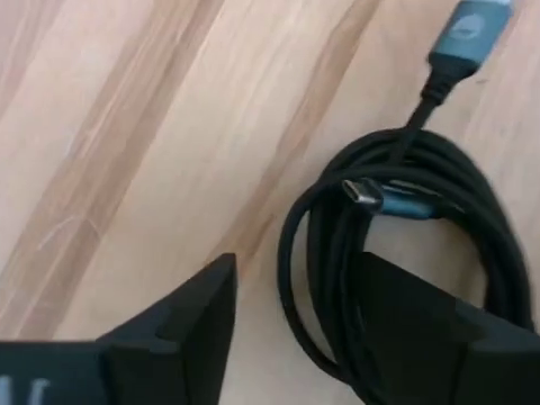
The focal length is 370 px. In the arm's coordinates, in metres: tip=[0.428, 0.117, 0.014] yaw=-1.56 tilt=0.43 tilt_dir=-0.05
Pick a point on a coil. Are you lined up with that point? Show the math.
Coil: pixel (315, 270)
Spot straight below the gripper: (293, 267)
Gap right in the image ≈ 0.006 m
Gap up in the image ≈ -0.001 m
Image right, in the arm's axes = (cos(yaw), sin(yaw)) = (cos(-1.56), sin(-1.56)) = (0.011, -1.000)
Image up, in the arm's axes = (-sin(yaw), cos(yaw)) = (1.000, 0.011)
Move = gap right · image right + gap up · image up = 0.006 · (0.011, -1.000) + (-0.001) · (1.000, 0.011) = (-0.001, -0.006) m
Goal = tip + move = (0.428, 0.117) + (-0.001, -0.006) = (0.427, 0.111) m
Length of the move = √((-0.001)² + (-0.006)²) = 0.006 m
Lined up (within 0.02 m)? 0.006 < 0.02, so yes
